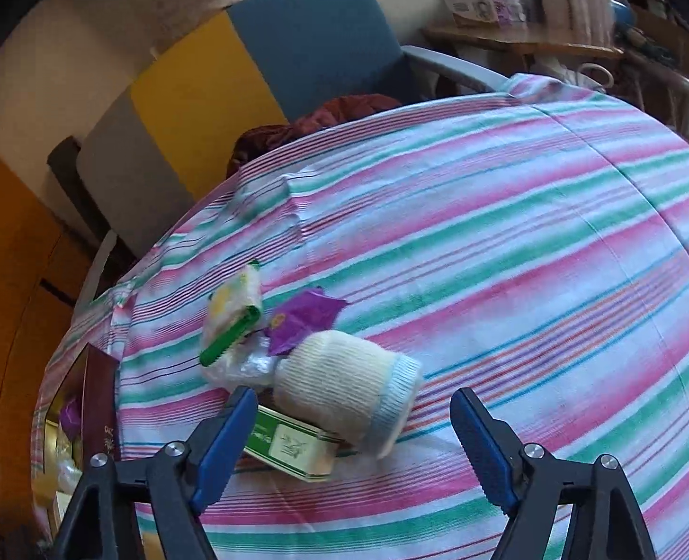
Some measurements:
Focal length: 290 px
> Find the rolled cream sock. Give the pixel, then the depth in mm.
(x=349, y=386), 132 mm
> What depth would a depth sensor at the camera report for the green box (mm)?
about 134 mm
